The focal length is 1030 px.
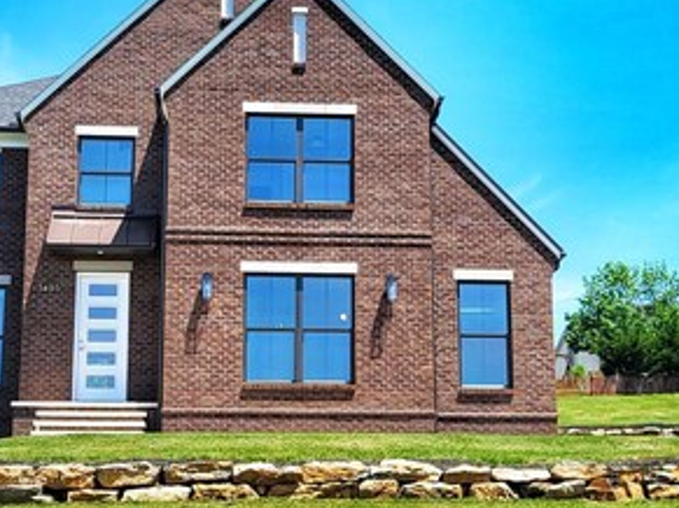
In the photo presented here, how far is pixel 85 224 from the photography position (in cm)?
2053

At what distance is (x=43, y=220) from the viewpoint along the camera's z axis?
67.5 ft

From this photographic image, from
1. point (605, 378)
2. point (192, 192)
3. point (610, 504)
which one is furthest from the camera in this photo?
point (605, 378)

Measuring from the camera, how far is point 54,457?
14.2 m

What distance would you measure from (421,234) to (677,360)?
126 ft

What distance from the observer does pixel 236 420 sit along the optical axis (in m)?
18.9

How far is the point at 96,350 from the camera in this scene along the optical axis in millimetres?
20341

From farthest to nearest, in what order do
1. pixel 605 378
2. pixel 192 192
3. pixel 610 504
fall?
pixel 605 378, pixel 192 192, pixel 610 504

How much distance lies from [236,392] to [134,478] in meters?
5.74

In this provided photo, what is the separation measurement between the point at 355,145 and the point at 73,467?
913 cm

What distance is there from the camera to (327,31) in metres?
20.1

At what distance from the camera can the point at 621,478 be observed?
13772mm

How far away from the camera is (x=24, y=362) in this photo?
794 inches

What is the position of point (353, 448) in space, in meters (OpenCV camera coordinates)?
(0.19, 2.83, 15.15)

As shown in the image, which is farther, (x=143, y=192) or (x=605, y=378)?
(x=605, y=378)

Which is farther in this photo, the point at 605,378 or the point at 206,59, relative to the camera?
the point at 605,378

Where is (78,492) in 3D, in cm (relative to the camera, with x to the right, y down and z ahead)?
(-337, 309, 1311)

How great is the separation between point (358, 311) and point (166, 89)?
554 cm

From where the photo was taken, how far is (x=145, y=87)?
21493mm

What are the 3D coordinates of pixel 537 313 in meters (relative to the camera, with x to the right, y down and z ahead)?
(3.95, 1.19, 21.24)

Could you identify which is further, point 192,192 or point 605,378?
point 605,378

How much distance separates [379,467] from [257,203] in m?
7.41

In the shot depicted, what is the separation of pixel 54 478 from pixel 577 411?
30.3 meters
